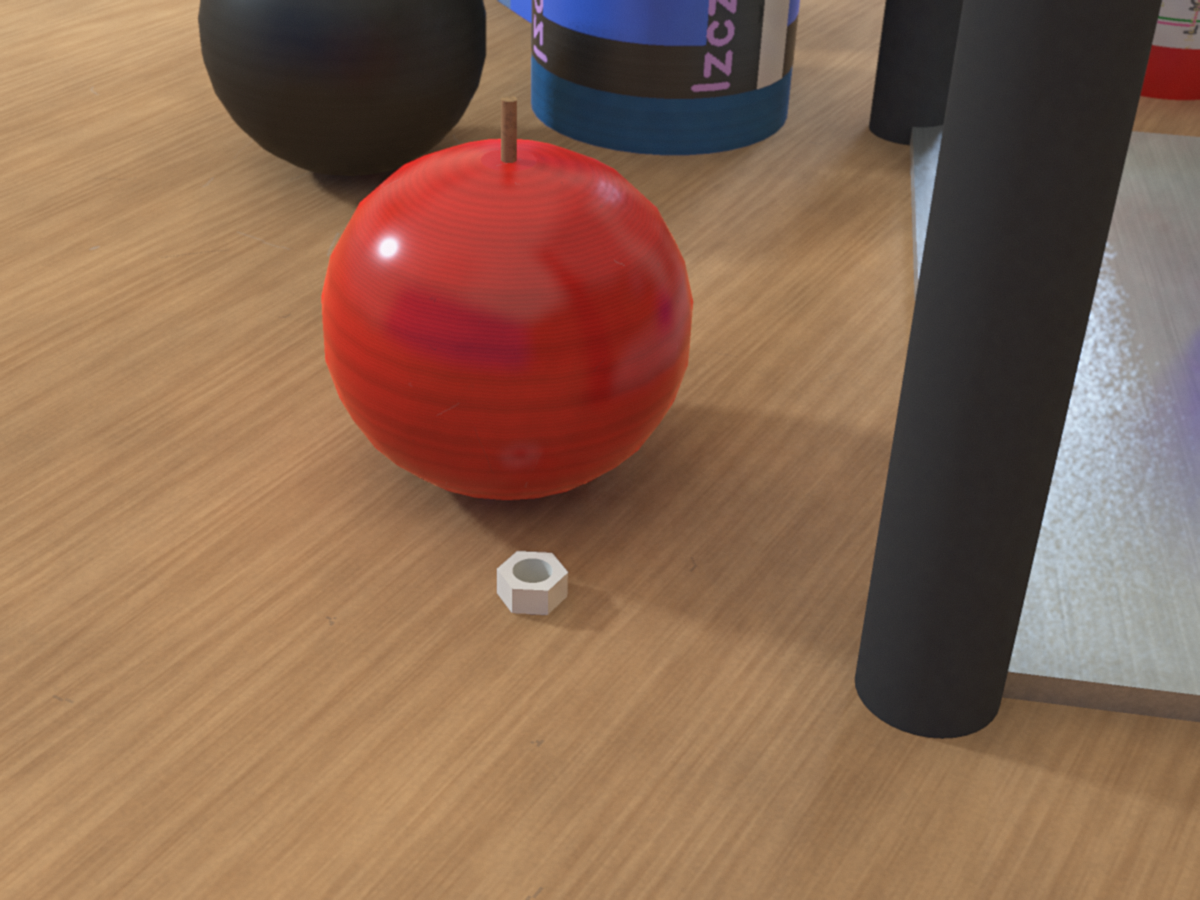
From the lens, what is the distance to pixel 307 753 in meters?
0.22

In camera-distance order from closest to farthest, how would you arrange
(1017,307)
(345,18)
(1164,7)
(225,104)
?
(1017,307) → (345,18) → (225,104) → (1164,7)

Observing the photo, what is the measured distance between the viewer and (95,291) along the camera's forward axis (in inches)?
13.05

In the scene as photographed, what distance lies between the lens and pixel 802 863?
0.679ft

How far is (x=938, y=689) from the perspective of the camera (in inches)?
8.76

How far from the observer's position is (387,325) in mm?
242

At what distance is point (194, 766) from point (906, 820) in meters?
0.10

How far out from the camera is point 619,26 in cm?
38.7

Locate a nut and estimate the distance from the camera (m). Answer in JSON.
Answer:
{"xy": [532, 583], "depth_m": 0.246}

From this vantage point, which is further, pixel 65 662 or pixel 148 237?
pixel 148 237

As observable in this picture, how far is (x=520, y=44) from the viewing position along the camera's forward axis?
1.541 feet

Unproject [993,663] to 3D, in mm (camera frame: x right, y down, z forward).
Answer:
(55, 30, 222)

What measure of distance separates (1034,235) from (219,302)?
19.4 centimetres

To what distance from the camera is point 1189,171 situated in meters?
0.39

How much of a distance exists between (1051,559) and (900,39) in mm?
190

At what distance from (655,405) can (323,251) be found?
0.12m

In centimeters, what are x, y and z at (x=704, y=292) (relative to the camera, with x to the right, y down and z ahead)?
(2.2, -3.4, 34.1)
